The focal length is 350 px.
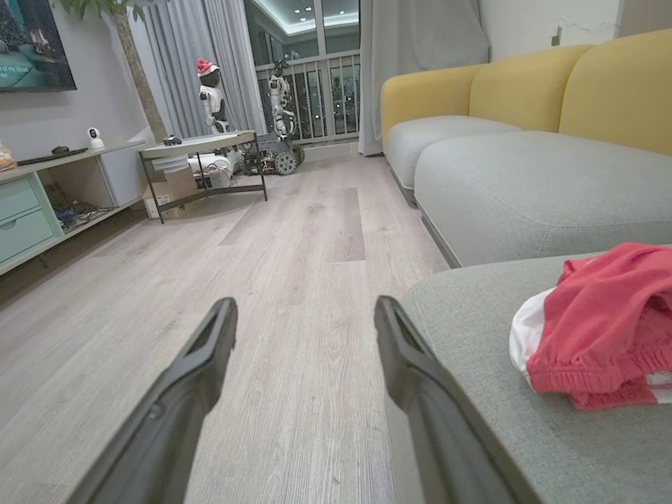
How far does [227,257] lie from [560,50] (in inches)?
70.55

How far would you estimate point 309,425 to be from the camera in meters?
0.71

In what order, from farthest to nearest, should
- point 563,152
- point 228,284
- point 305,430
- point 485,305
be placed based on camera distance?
point 228,284 > point 563,152 > point 305,430 > point 485,305

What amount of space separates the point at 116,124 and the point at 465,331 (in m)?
3.03

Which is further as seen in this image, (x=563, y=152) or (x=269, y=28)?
(x=269, y=28)

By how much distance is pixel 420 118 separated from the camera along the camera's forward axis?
107.94 inches

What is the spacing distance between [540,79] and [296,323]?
1592mm

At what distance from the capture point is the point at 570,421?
0.28 m

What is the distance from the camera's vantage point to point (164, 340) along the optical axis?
1.04 metres

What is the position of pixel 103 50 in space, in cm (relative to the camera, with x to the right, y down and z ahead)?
(-175.9, -153.3, 247.3)

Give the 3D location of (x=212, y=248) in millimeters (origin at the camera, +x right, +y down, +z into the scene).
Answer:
(-618, -12, 1706)

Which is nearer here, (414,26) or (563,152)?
(563,152)

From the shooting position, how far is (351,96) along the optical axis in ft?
12.51

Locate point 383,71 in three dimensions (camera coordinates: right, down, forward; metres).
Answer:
(0.443, -1.695, 3.343)

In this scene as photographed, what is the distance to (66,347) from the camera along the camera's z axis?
1057 millimetres

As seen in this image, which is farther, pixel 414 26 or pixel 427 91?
pixel 414 26

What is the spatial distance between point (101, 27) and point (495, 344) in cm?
338.7

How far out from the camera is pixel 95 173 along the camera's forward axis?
1.97 meters

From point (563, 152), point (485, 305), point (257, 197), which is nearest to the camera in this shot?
point (485, 305)

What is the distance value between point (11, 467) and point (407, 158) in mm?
1839

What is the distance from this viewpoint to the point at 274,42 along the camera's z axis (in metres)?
3.65

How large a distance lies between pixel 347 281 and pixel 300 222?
761 mm

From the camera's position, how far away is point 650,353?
9.92 inches
